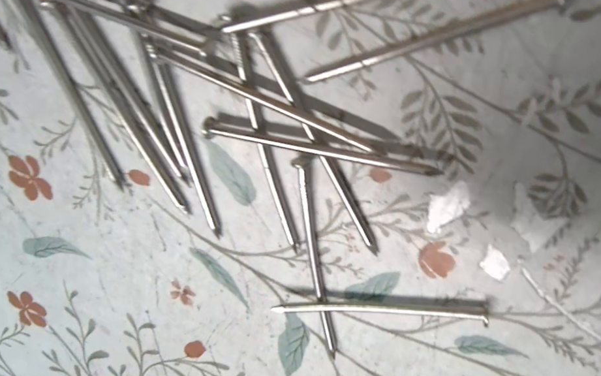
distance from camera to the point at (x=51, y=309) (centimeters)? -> 21.4
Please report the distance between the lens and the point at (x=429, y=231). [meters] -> 0.136
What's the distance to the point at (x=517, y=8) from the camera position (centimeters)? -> 10.3
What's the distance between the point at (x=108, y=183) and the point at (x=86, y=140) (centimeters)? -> 1.6
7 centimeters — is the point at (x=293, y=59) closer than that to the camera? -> no
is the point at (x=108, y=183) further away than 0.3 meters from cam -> no
